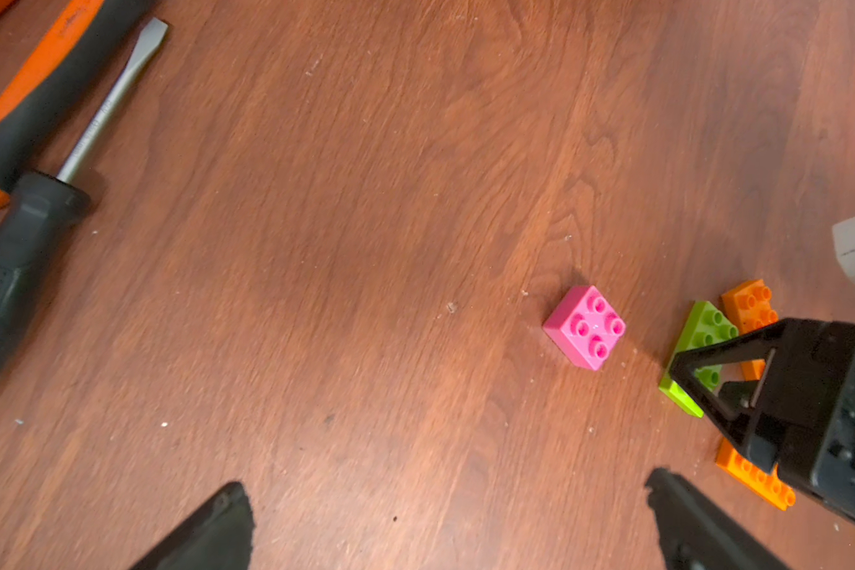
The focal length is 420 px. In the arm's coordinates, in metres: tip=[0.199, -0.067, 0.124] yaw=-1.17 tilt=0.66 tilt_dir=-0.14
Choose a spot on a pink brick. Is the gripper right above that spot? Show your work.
Pink brick: at (584, 328)
Spot straight below the gripper: (367, 386)
Error right in the picture: about 0.112 m
Error up in the picture: about 0.024 m
Picture right, in the arm's axes = (cos(yaw), sin(yaw)) = (cos(-1.17), sin(-1.17)) = (0.390, -0.921)
Picture up, in the arm's axes = (-sin(yaw), cos(yaw)) = (0.921, 0.390)
Move = error right * picture right + error up * picture up = 0.112 * (0.390, -0.921) + 0.024 * (0.921, 0.390) = (0.066, -0.094) m
New position = tip + move = (0.199, -0.067) + (0.066, -0.094) = (0.265, -0.161) m
Length of the move = sqrt(0.066^2 + (-0.094)^2) = 0.115 m
Lined up (within 0.02 m)? 0.115 >= 0.02, so no
